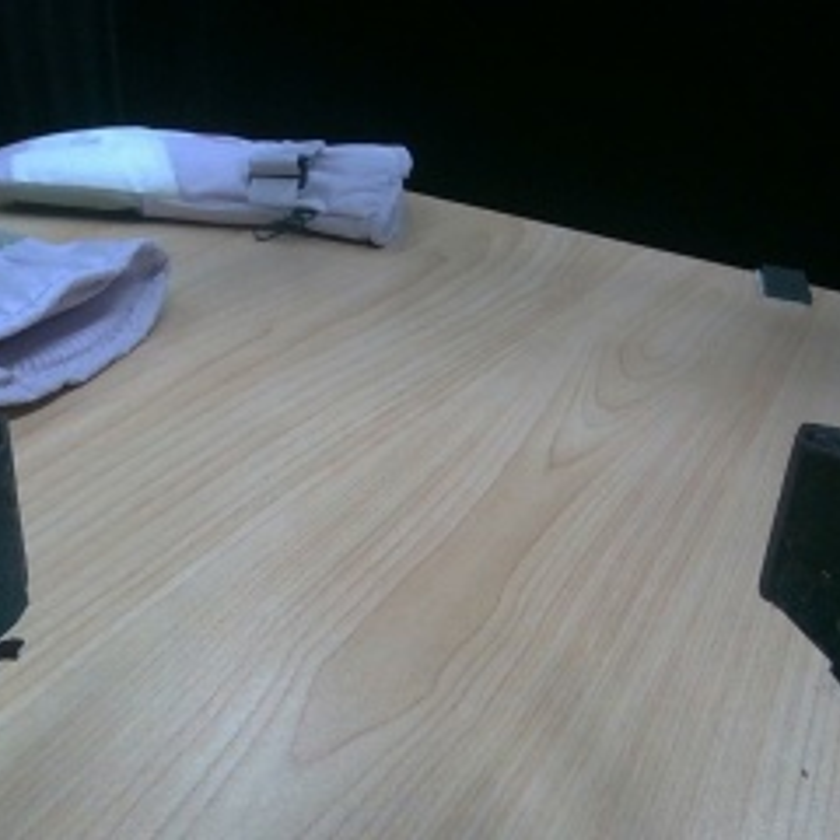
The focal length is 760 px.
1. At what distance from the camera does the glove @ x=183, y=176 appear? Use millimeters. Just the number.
407
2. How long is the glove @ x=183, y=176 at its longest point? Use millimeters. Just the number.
223
